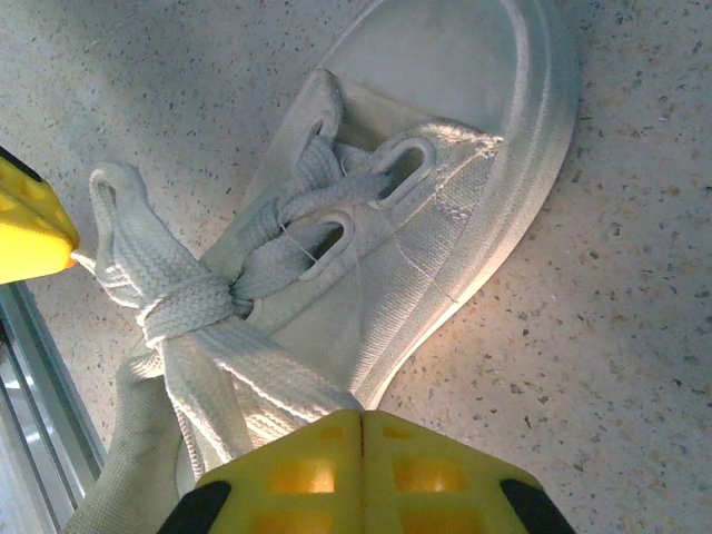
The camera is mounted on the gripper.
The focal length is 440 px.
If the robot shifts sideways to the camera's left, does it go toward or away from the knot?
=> toward
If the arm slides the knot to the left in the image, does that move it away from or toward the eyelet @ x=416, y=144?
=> away from
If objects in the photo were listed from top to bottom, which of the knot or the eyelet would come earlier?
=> the eyelet
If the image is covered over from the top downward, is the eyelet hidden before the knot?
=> yes
